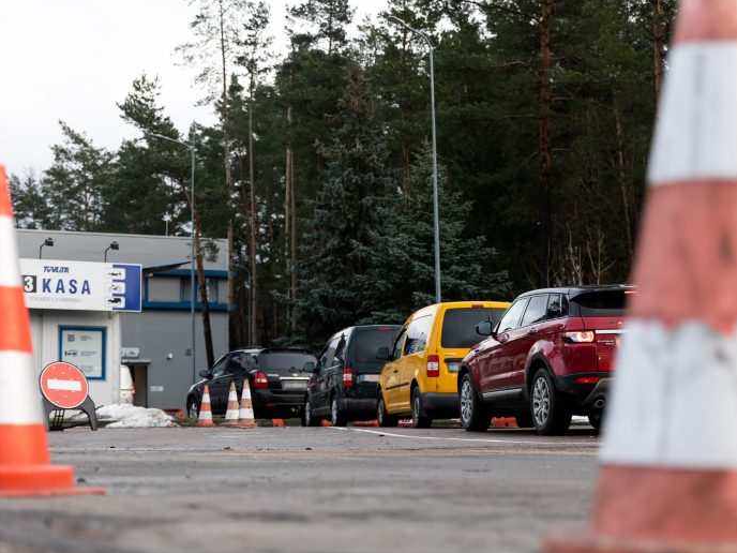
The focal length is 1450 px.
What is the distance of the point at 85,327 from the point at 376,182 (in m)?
24.7

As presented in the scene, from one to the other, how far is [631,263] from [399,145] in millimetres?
13630

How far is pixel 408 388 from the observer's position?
2286 cm

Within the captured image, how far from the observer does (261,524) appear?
512 centimetres

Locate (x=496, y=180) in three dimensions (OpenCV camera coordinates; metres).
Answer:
(5.65, -4.23, 64.03)

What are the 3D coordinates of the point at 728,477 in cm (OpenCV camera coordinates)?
(89, 50, 358)

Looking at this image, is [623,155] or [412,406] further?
[623,155]

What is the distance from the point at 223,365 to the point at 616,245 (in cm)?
3030

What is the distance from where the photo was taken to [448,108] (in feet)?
178

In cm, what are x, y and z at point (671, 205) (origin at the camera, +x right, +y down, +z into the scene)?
(81, -19, 390)

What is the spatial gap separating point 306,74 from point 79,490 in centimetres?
6685

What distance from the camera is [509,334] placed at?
1832 centimetres

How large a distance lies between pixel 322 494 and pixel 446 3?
59494mm

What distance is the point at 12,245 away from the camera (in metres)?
6.95

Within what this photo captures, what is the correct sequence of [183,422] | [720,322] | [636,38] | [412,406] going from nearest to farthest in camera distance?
[720,322]
[412,406]
[183,422]
[636,38]

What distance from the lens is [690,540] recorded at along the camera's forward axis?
3519 millimetres

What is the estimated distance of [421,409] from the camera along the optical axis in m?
22.2

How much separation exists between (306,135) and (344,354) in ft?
157

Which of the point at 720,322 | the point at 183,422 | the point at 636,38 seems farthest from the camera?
the point at 636,38

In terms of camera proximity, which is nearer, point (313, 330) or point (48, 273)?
point (48, 273)

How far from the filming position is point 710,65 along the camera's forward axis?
400 centimetres

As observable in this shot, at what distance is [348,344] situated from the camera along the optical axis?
2628 centimetres

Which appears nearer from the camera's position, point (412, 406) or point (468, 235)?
point (412, 406)
